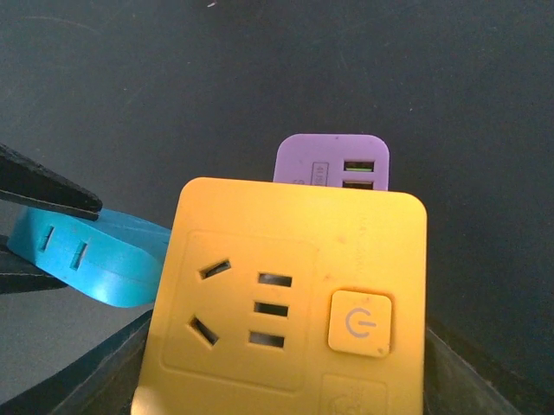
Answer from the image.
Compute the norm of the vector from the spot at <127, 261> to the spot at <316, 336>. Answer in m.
About 0.049 m.
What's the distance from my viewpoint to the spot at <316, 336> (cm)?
About 7.1 cm.
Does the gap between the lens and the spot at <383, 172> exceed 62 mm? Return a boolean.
True
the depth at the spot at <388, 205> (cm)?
About 7.8 cm.
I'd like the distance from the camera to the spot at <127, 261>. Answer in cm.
About 8.3 cm.
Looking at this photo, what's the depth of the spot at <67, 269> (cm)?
About 8.6 cm.
